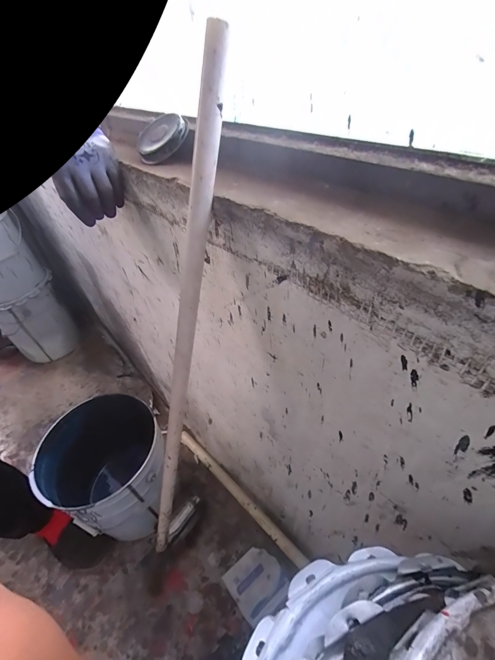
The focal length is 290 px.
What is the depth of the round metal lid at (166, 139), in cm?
43.4
